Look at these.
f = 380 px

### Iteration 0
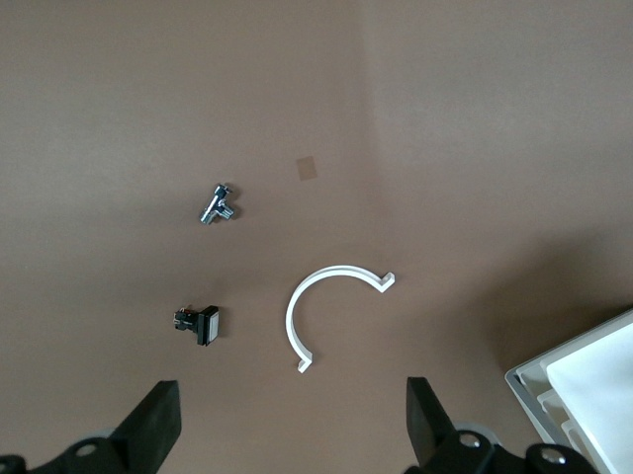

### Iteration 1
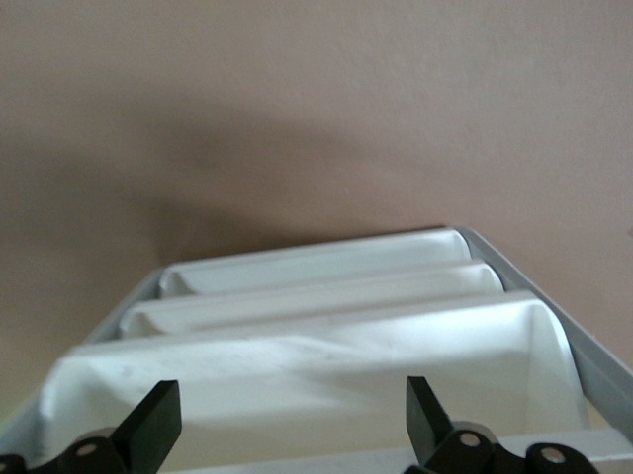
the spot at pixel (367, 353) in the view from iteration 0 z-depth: 0.58 metres
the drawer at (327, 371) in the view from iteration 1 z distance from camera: 0.20 metres
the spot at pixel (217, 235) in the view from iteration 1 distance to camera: 0.34 metres
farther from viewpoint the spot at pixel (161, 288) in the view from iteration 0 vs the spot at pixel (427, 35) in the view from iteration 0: the spot at pixel (161, 288) in the view from iteration 0
